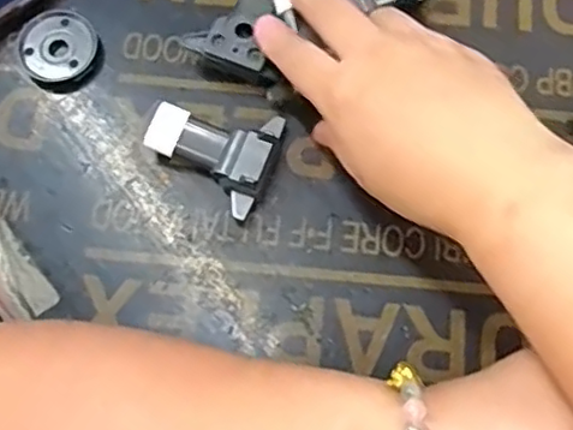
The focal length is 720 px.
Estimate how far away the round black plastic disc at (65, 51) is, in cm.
39.9
